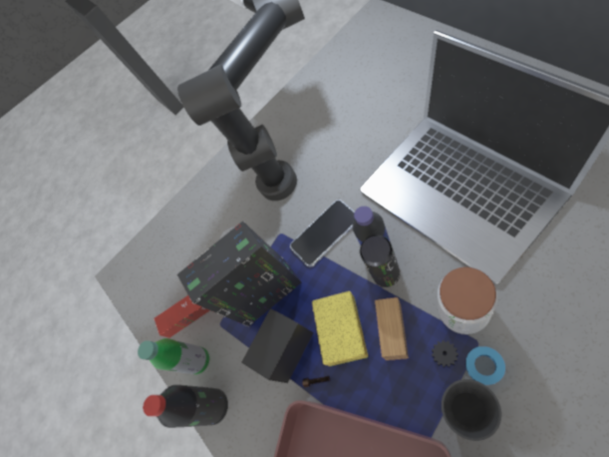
Query: What depth would a depth sensor at the camera report for pixel (416, 112)? Round it.
Result: 88 cm.
Query: In this picture, how far from the camera is the phone at pixel (323, 232)? Round it.
Result: 82 cm.
Query: Depth to the bottle at pixel (174, 355), please. Round it.
Result: 69 cm.
Query: How far back from the lens is pixel (407, 306)? Round it.
Result: 72 cm.
Query: Give the depth of the box at pixel (277, 347) relative to the camera. Round it.
Result: 66 cm.
